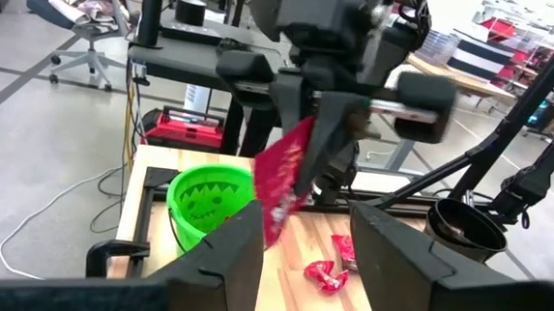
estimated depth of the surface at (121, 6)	2364 mm
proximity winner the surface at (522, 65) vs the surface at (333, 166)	The surface at (333, 166)
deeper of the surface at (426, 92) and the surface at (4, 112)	The surface at (4, 112)
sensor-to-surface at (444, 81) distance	207 mm
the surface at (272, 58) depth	1027 mm
